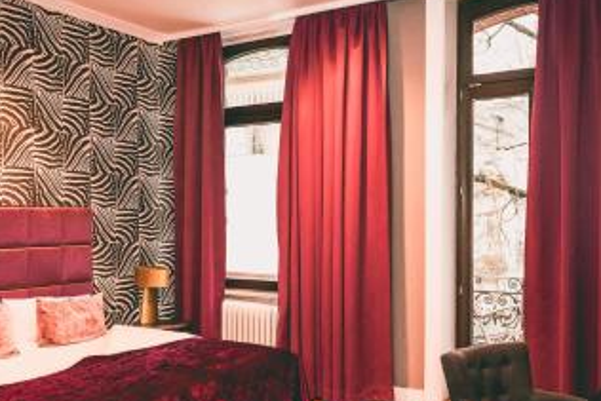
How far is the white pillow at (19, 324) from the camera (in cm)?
414.5
